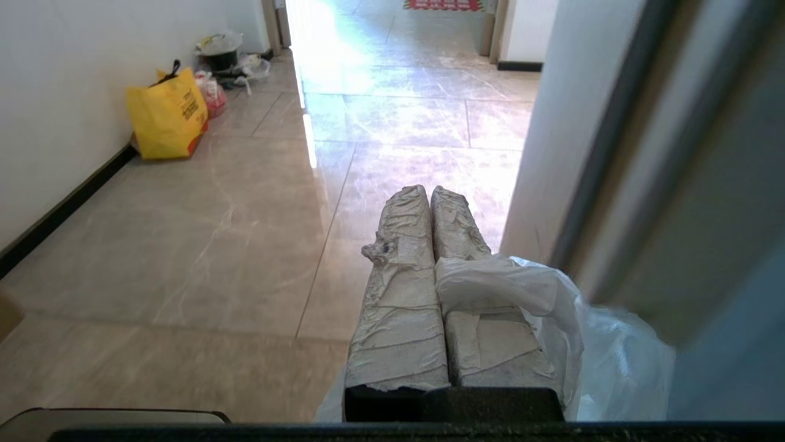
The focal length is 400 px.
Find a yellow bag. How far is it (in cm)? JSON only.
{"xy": [167, 108], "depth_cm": 128.8}
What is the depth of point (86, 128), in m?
1.220
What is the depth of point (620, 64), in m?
0.262
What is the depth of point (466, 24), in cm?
268.9
